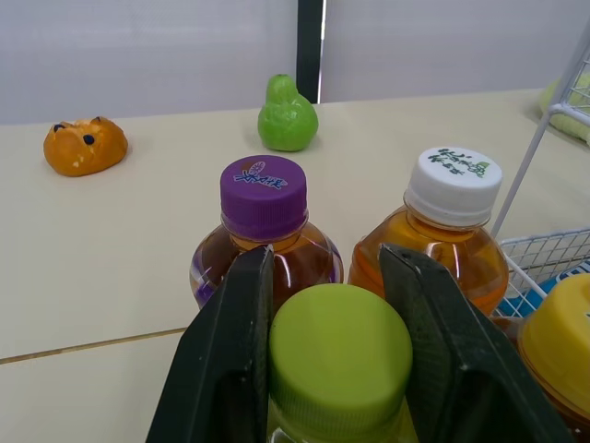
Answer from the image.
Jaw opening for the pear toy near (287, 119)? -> Best guess: 7.0 cm.
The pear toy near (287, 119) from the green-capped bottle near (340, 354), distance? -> Close to 38.0 cm.
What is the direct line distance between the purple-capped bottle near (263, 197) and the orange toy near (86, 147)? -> About 35.8 cm, straight-line.
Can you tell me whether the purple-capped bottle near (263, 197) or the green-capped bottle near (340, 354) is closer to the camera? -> the green-capped bottle
